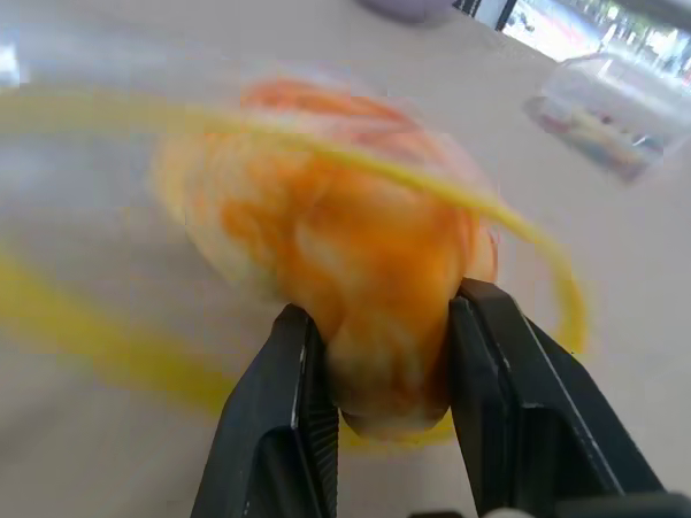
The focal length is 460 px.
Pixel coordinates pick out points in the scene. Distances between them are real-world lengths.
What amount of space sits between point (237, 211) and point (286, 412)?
0.127ft

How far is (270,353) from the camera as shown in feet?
0.229

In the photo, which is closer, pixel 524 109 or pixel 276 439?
pixel 276 439

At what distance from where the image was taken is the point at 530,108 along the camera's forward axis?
1.105 ft

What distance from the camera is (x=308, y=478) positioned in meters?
0.064

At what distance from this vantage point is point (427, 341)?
0.237 ft

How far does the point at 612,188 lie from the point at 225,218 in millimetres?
283

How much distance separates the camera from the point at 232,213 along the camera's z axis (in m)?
0.084

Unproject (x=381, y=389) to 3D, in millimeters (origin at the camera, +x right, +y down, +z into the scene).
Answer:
(6, 21, 73)

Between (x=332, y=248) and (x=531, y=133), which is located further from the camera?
(x=531, y=133)

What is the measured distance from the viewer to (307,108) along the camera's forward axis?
9.1 centimetres

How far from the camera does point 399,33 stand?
13.98 inches

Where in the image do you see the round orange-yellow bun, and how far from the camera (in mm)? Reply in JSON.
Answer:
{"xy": [361, 263], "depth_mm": 70}

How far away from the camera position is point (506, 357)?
6.4 centimetres

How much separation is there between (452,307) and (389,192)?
22 millimetres

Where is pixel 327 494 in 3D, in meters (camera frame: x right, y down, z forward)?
(-0.003, 0.036, 0.068)

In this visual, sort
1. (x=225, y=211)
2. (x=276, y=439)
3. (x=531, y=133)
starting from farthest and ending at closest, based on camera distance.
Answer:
(x=531, y=133)
(x=225, y=211)
(x=276, y=439)

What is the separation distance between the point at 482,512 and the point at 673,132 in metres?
0.391
